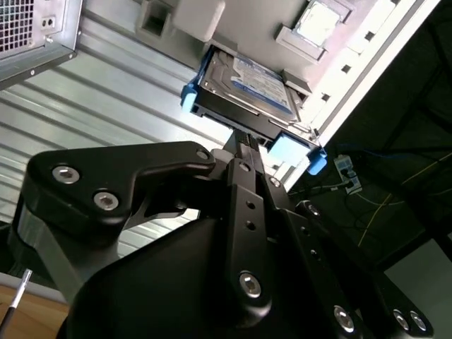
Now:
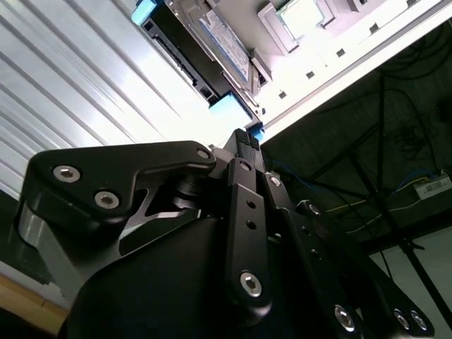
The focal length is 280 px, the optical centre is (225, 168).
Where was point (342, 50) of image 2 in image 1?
[370, 33]
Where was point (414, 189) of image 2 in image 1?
out of view
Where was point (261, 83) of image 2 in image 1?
[302, 100]
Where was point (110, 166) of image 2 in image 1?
on the gripper
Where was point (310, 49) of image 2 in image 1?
[337, 47]
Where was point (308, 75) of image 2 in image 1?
[344, 69]
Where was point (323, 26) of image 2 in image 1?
[343, 22]
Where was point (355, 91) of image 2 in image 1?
hidden
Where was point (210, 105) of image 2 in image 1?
[268, 149]
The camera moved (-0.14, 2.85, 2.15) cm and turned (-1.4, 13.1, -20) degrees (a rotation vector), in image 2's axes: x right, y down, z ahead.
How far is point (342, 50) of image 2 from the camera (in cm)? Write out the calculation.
Match in image 1: (370, 33)
Lens distortion: small
Corrected for the turn = (370, 33) rotated by (1.4, -13.1, 20) degrees = (332, 81)
Disparity in y = 81 − 50 = 31 px
Pixels from centre = 81 − 168 = -87 px
Depth = (focal length × move down − pixels from centre × move ahead) ÷ disparity = (280 × 2.85 − (-87) × 2.15) ÷ 31 = (798 − (-187.05)) ÷ 31 = 985.05 ÷ 31 = 31.8 cm
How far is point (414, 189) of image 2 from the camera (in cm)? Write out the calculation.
Match in image 1: out of view, so can't triangulate
Depth ≈ 139.7 cm
